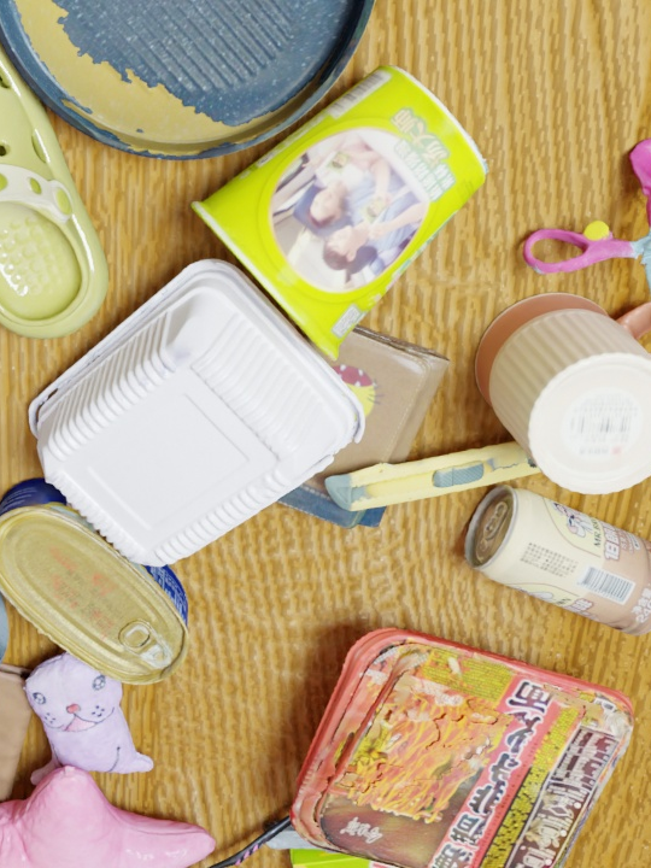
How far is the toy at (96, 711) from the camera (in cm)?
73.1
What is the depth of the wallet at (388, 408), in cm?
65.6
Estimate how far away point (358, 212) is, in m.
0.52
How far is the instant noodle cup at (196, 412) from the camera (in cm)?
61.8
